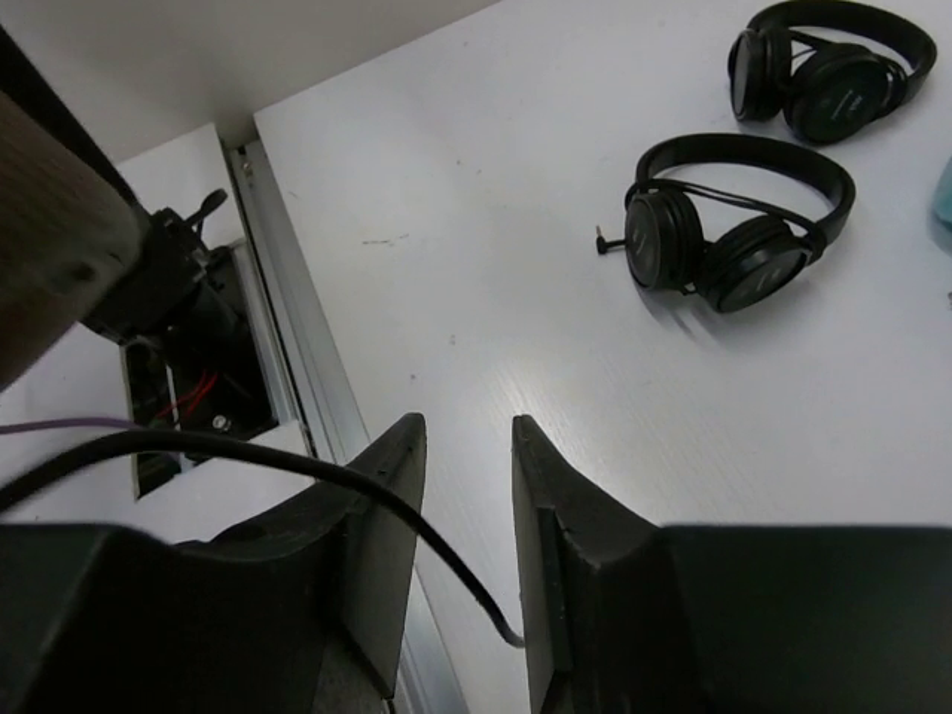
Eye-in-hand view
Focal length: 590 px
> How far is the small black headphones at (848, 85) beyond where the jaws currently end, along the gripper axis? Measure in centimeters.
Around 33.8 centimeters forward.
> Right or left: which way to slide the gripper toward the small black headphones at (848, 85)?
Right!
